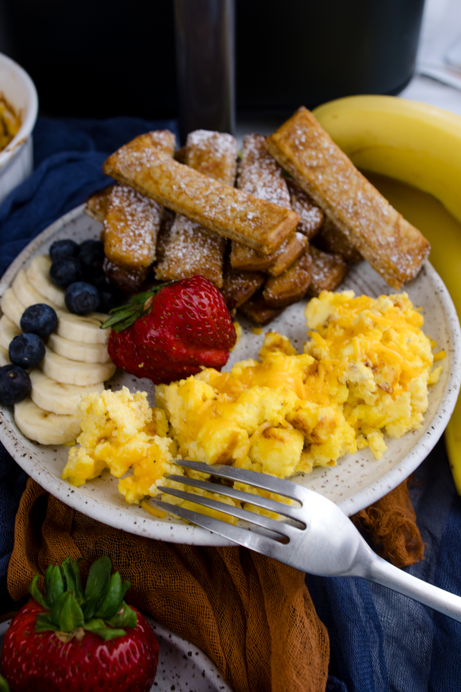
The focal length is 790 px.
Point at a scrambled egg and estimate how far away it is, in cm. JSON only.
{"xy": [273, 401], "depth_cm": 30.0}
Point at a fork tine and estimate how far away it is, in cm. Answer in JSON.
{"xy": [233, 512], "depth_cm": 27.6}
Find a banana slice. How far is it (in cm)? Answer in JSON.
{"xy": [58, 394], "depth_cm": 32.6}
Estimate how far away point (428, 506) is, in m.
0.34
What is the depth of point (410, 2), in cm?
43.5
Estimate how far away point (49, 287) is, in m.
0.36
